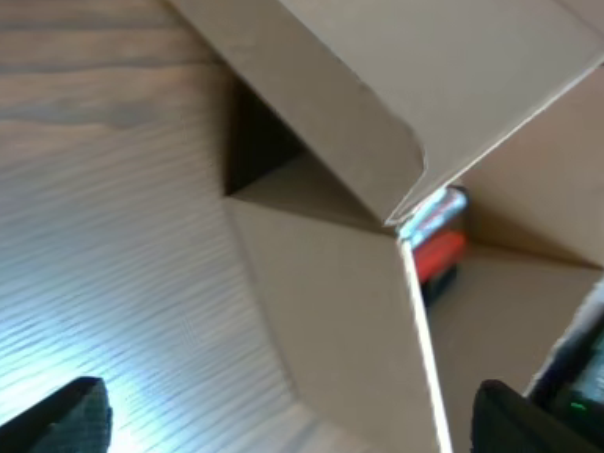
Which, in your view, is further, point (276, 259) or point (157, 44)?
point (276, 259)

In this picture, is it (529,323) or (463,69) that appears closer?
(463,69)

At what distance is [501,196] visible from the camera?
14.03 inches

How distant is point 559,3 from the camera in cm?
26.7

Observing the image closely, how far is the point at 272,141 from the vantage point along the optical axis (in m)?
0.257

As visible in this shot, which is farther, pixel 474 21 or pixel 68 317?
pixel 474 21

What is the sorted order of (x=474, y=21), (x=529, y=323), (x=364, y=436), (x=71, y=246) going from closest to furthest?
(x=71, y=246), (x=474, y=21), (x=364, y=436), (x=529, y=323)

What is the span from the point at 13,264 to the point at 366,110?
0.139 m

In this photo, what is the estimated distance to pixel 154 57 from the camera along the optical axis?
0.209 metres

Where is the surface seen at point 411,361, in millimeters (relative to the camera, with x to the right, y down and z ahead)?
(44, 54, 205)

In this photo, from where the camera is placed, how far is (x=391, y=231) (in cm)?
17.4

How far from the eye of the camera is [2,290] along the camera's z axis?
0.599 ft

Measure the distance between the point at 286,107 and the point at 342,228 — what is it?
0.159 feet

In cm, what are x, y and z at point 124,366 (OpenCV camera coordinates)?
(-7.8, 6.1, 22.1)

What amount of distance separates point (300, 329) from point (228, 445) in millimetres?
76

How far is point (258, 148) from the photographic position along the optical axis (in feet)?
0.826

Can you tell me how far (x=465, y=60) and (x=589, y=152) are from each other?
0.131 metres

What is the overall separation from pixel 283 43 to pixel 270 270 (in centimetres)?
11.8

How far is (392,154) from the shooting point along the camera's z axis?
0.147m

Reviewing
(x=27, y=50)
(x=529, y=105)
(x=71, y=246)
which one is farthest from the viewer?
(x=529, y=105)

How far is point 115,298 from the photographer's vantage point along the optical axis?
213 millimetres

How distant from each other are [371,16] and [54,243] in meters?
0.160

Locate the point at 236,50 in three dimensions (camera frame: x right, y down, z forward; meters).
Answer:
(-0.024, -0.063, 0.181)
